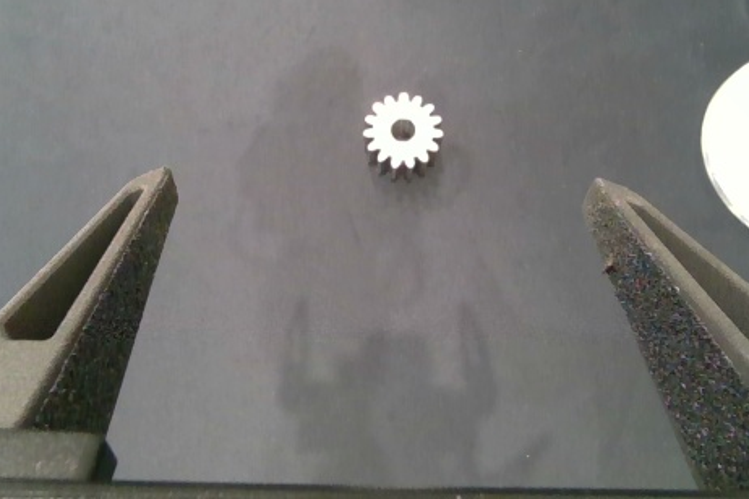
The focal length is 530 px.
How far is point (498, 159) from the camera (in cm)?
36.2
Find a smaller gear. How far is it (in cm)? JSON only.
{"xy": [404, 133], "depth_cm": 35.9}
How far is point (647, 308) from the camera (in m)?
0.099
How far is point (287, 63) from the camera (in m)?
0.387
